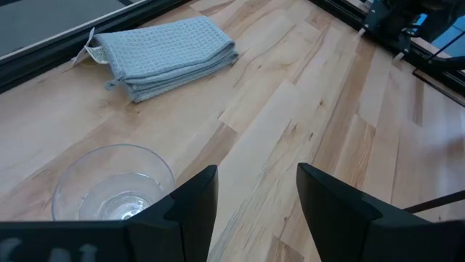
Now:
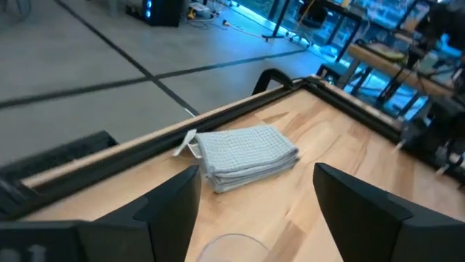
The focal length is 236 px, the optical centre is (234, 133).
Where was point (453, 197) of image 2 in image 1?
[406, 82]
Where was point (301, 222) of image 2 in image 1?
[236, 122]
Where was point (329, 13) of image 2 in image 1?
out of view
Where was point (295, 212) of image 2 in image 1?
[230, 114]
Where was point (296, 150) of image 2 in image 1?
[232, 44]
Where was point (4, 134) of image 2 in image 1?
out of view
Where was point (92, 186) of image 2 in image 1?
out of view
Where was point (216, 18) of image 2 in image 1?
out of view
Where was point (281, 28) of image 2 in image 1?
out of view
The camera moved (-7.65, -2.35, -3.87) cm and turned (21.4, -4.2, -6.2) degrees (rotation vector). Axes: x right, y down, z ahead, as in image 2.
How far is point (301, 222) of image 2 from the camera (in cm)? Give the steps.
Same point in image 1: (236, 122)
Lens distortion: small
Corrected for the turn = (236, 122) rotated by (-21.4, 4.2, 6.2) degrees = (250, 214)
Disparity in x = 250 - 301 = -51 px
Pixels from centre = 250 - 234 = 16 px
Depth = (focal length * move right - pixels from centre * move ahead) / disparity = (236 * (-7.65) - 16 * (-3.87)) / (-51) = (-1805.4 - (-61.92)) / (-51) = -1743.48 / (-51) = 34.2 cm
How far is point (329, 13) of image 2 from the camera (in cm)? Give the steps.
Same point in image 1: out of view, so can't triangulate
Depth ≈ 421.0 cm
